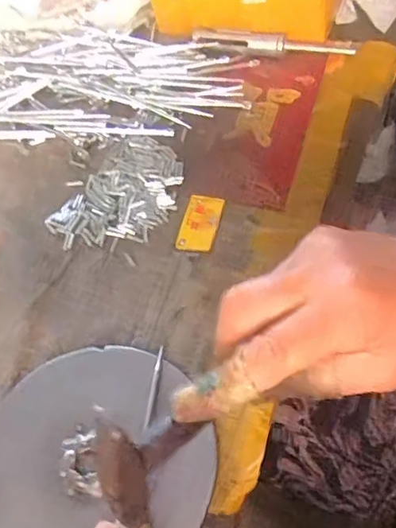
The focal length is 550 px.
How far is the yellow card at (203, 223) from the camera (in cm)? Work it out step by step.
Edges: (208, 196), (191, 252)
Physical size ≈ 4.0 cm
Size in pixels = √((208 − 191)² + (252 − 196)²) = 59 px
Depth = focal length × physical size / size in pixels = 550 × 4.0 / 59 = 37.3 cm
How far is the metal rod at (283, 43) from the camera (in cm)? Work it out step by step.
Edges: (192, 38), (356, 51)
Physical size ≈ 13.6 cm
Size in pixels = √((356 − 192)² + (51 − 38)²) = 165 px
Depth = focal length × physical size / size in pixels = 550 × 13.6 / 165 = 45.3 cm
